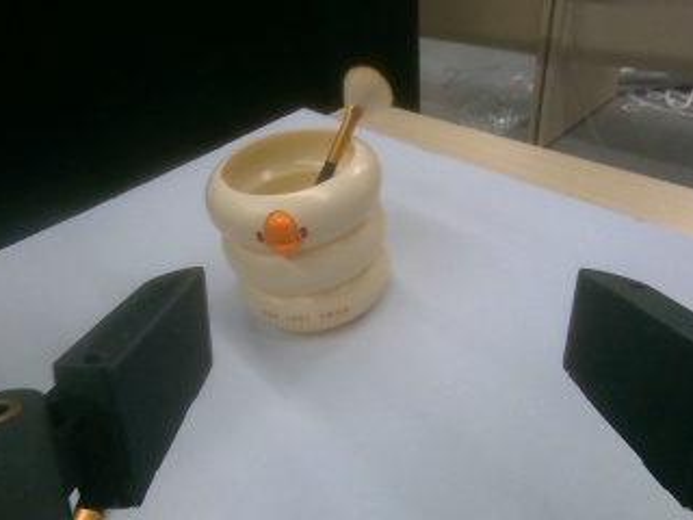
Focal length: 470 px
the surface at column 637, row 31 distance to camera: 130 cm
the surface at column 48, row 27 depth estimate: 60 cm
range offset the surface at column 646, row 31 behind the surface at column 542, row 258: 96 cm
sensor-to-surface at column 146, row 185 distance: 48 cm
